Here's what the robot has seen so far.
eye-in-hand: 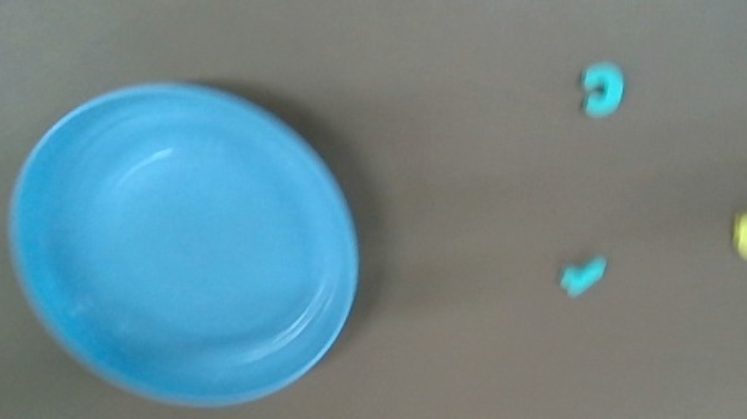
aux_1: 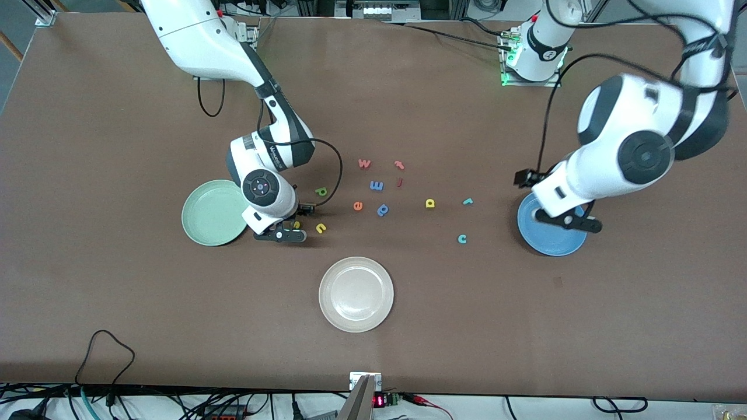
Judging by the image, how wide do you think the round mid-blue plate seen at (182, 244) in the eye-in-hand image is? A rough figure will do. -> 8 in
